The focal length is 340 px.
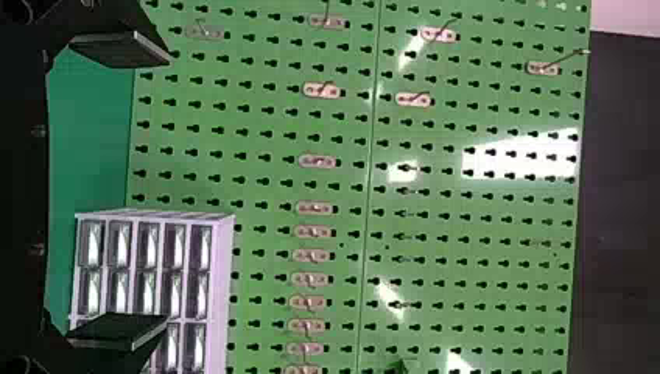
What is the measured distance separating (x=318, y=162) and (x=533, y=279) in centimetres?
56.0

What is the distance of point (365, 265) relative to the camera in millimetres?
728

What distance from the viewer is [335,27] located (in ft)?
2.357

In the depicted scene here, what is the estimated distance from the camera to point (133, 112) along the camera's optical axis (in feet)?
2.229

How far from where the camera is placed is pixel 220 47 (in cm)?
69.6

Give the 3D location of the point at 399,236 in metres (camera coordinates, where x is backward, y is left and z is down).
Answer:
(-0.751, -0.156, 0.104)

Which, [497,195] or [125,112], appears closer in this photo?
[125,112]

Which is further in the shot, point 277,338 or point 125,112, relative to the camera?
point 277,338

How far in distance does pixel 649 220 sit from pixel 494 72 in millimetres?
585

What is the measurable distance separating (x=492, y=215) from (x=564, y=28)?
1.532 feet

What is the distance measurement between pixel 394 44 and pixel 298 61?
0.215m

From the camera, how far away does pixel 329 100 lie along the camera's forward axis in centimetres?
71.8

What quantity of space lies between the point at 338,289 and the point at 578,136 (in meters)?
0.653

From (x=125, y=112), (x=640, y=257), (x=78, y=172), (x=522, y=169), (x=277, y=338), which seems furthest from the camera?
(x=640, y=257)

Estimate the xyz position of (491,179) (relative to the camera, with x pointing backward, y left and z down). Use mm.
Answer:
(-753, -364, -21)

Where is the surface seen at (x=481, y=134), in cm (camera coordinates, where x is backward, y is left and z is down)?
(-75.0, -34.2, -12.2)

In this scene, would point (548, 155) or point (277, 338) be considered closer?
point (277, 338)

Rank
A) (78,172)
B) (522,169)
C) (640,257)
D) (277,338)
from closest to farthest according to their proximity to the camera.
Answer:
(78,172), (277,338), (522,169), (640,257)

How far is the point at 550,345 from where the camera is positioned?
771 mm

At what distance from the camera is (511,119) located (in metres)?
0.757

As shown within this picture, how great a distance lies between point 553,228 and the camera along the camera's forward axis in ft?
2.524

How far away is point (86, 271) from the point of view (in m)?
0.527

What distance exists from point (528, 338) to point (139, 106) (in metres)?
0.992
